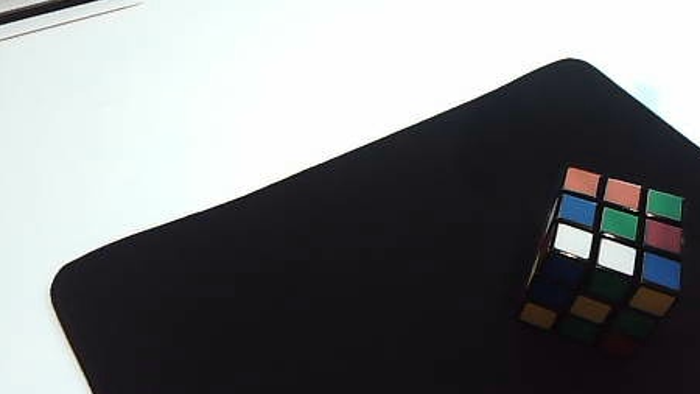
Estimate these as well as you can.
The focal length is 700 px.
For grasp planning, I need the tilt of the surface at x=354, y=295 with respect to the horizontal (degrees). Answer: about 0°
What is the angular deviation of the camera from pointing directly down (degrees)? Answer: about 41°
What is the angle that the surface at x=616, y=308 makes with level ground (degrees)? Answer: about 90°
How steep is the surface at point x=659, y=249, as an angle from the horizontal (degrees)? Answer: about 1°
